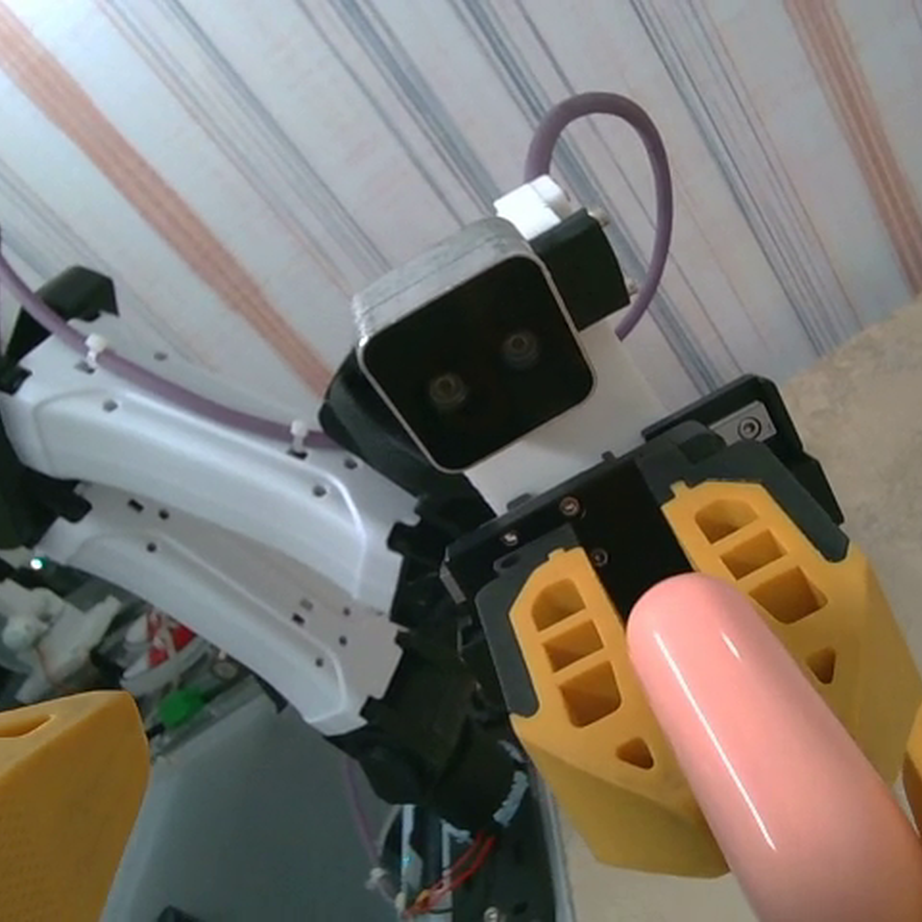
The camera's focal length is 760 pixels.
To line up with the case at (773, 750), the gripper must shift right.
